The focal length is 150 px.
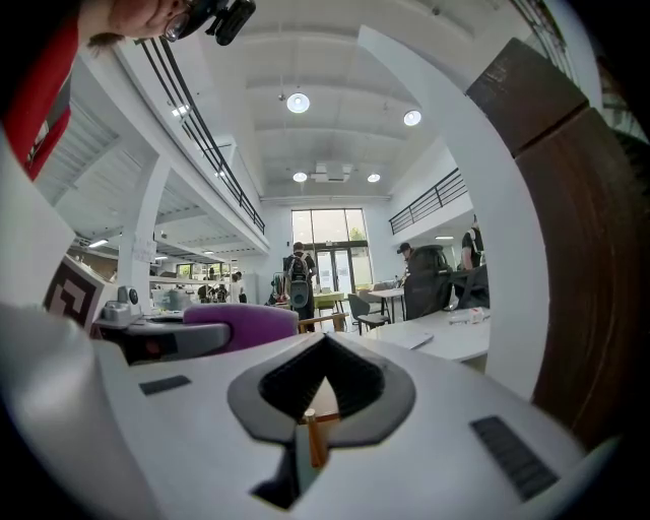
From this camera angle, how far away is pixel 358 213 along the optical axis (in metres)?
6.46

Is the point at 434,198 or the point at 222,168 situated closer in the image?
the point at 222,168

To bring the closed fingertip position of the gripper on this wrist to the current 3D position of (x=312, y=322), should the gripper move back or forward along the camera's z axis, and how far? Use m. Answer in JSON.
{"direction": "forward", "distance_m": 0.776}

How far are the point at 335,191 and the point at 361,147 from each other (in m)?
2.00

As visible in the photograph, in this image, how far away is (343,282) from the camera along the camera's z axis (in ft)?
19.41

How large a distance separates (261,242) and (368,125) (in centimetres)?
505.3

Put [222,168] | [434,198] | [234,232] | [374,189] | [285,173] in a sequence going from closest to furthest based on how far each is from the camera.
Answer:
[222,168] → [234,232] → [434,198] → [285,173] → [374,189]

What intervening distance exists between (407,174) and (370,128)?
2198mm

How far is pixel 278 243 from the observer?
18.820ft

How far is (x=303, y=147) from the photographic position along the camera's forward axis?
4.34 metres

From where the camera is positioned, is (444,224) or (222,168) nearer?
(222,168)

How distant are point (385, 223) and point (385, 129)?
360.3 cm

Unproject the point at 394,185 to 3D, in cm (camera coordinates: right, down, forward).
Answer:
(288.9, -312.8, 583.1)

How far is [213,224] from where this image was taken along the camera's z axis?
9.950 ft

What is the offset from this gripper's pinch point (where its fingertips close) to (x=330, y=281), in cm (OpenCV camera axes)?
(17.3, 82.0, 575.0)

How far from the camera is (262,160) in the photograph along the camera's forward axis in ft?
15.19

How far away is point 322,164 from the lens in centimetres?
477.5

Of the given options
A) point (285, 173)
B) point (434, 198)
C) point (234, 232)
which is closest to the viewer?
point (234, 232)

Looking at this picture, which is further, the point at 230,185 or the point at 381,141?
the point at 381,141

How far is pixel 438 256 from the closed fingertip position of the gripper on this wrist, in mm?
900

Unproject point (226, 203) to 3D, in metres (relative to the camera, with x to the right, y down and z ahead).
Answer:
(-1.908, -1.069, 2.564)

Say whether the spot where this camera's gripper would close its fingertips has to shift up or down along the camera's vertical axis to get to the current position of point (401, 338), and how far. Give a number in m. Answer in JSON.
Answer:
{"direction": "down", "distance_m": 0.252}

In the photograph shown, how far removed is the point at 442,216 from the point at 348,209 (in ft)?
12.17

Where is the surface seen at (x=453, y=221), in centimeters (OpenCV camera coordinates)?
(358.6, -105.2, 355.0)

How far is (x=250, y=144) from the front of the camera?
370.5 cm

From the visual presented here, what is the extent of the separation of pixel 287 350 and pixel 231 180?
428.8cm

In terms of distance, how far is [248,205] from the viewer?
4.27 meters
